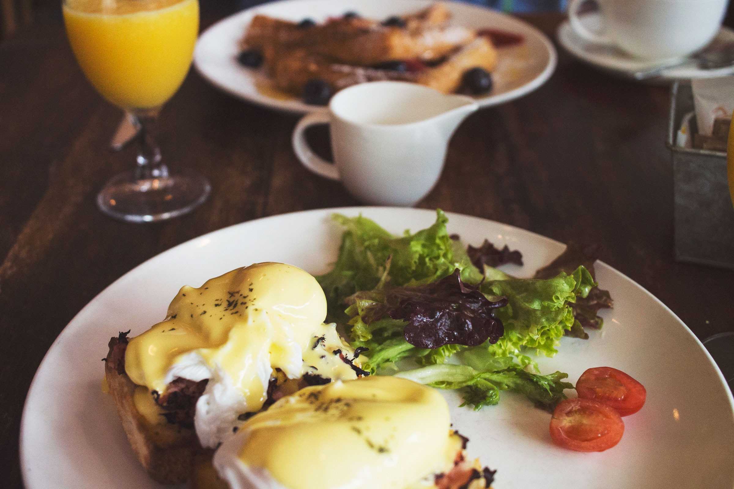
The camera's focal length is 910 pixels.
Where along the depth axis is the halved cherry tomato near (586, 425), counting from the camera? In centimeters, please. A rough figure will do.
36 centimeters
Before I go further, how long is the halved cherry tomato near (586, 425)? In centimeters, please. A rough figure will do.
3 centimeters
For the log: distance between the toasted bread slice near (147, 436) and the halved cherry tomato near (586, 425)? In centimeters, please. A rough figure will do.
17 centimeters
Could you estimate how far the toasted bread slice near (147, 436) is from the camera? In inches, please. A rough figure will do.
13 inches
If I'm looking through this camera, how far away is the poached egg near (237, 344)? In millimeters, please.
341 millimeters
